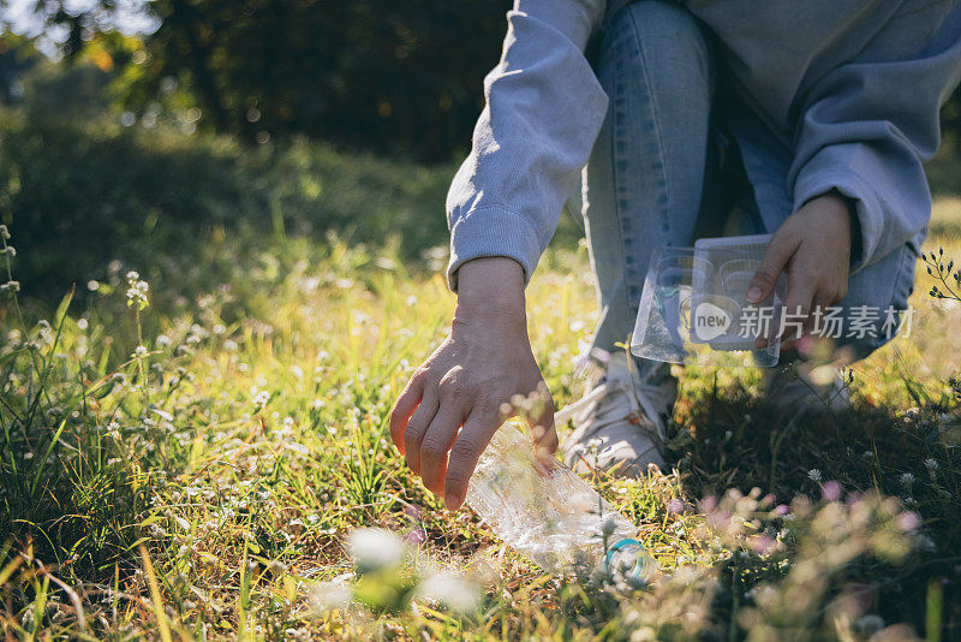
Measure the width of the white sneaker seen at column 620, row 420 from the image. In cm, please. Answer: 8.6 cm
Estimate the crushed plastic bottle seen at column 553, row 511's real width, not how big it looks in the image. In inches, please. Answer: 2.7 in
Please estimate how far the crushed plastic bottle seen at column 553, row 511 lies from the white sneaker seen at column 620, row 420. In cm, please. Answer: 13.7 cm
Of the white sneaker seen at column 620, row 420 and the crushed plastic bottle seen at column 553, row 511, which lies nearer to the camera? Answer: The crushed plastic bottle
